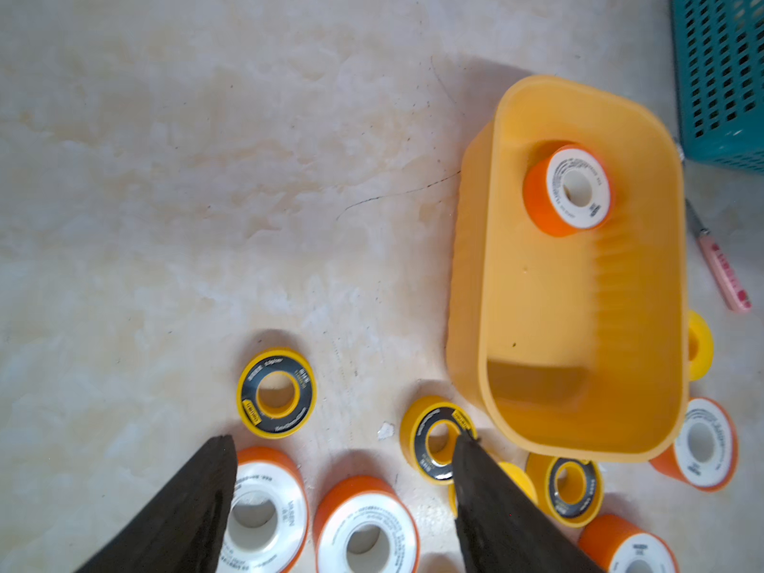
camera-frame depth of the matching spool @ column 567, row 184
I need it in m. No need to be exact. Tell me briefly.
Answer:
0.27 meters, roughly.
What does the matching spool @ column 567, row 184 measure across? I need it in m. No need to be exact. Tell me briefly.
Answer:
Just about 0.07 meters.
